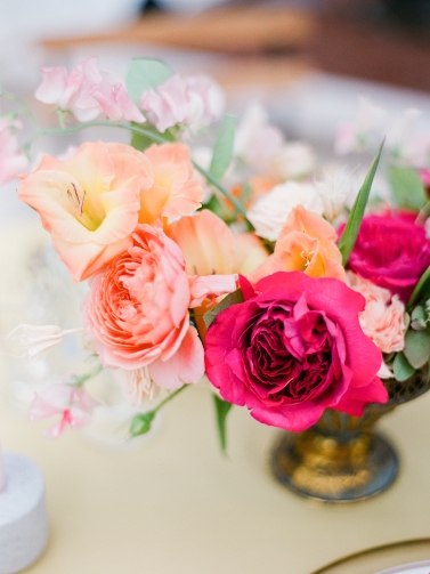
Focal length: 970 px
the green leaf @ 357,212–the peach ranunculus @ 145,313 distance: 14 cm
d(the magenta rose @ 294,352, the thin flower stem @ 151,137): 17 cm
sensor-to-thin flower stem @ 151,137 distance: 58 cm
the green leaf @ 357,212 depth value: 53 cm
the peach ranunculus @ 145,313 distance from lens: 48 cm
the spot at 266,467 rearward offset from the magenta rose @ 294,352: 18 cm
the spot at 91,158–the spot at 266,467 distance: 27 cm
